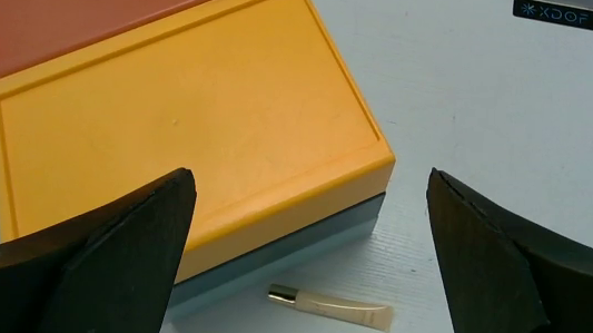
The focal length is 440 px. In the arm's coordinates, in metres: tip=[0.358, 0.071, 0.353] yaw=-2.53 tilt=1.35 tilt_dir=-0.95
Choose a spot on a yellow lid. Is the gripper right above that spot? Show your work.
Yellow lid: pixel (233, 89)
Going straight down, the gripper lands at: (333, 292)
Error right in the picture ≈ -0.060 m
Error up in the picture ≈ 0.099 m
Picture right, in the arm's axes = (cos(yaw), sin(yaw)) = (cos(-2.53), sin(-2.53)) = (-0.819, -0.574)
Picture up, in the arm's axes = (-sin(yaw), cos(yaw)) = (0.574, -0.819)
Move = error right × picture right + error up × picture up = -0.060 × (-0.819, -0.574) + 0.099 × (0.574, -0.819) = (0.106, -0.047) m
New position = tip + move = (0.358, 0.071) + (0.106, -0.047) = (0.464, 0.024) m
Distance to move = √(0.106² + (-0.047)²) = 0.116 m
Lined up (within 0.02 m)? 0.116 ≥ 0.02, so no
